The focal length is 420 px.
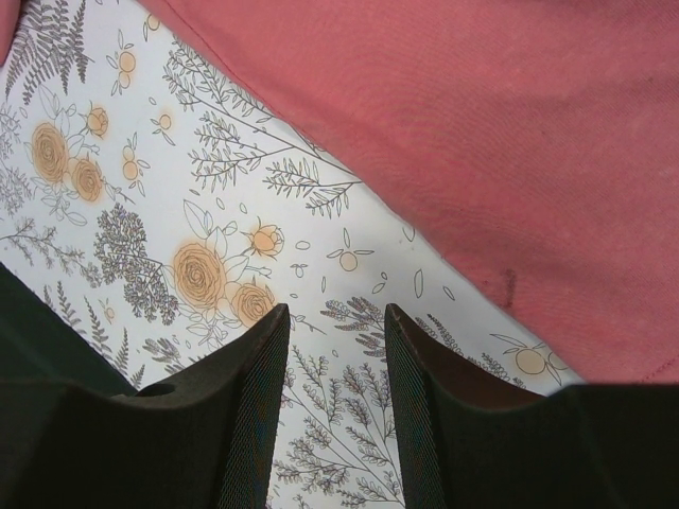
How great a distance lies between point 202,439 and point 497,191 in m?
0.142

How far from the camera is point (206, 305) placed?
0.800 ft

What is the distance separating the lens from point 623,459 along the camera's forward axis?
3.0cm

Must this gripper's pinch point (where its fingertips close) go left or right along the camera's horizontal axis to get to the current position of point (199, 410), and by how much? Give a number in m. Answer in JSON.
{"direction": "left", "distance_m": 0.018}

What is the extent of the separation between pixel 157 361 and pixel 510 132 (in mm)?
246

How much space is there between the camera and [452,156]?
6.58 inches

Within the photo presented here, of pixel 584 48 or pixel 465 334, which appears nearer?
pixel 584 48

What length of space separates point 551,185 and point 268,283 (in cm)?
14.0

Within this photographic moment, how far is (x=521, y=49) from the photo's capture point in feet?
0.491

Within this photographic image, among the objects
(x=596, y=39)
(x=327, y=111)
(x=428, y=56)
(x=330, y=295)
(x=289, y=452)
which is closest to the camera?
(x=596, y=39)

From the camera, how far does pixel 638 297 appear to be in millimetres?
148

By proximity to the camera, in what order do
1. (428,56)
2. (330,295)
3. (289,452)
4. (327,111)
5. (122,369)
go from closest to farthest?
(428,56), (327,111), (330,295), (289,452), (122,369)

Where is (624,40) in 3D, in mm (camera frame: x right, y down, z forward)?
(94, -72, 137)

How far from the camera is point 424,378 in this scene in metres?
0.082

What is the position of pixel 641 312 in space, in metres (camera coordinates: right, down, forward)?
(0.109, 0.019, 0.149)

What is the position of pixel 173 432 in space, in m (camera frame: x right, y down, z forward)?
(-0.019, 0.020, 0.048)

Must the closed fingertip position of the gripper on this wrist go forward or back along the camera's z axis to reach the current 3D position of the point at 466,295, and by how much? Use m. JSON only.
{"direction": "forward", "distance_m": 0.028}

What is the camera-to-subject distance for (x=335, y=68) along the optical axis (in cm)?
18.1

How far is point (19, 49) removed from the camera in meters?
0.274

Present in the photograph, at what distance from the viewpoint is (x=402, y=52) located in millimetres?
168

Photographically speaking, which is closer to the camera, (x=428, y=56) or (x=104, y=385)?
(x=428, y=56)

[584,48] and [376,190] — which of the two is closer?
[584,48]

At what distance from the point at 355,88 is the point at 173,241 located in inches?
5.50

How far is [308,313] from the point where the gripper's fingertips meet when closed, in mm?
66

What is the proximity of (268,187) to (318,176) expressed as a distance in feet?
0.095

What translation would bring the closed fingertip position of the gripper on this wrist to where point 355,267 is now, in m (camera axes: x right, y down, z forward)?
(0.009, -0.015, 0.047)

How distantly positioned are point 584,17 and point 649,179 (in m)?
0.060
